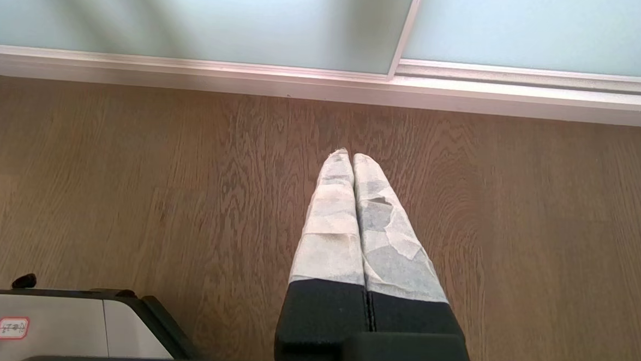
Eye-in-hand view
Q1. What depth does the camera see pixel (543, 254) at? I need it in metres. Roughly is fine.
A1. 0.67 metres

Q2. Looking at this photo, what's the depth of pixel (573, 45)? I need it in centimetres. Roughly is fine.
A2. 56 centimetres

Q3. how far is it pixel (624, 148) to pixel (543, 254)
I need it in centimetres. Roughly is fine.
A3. 30 centimetres

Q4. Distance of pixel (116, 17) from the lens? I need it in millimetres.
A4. 589 millimetres

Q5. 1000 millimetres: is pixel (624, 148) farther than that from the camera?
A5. Nope

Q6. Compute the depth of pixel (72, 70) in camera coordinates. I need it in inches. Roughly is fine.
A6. 28 inches

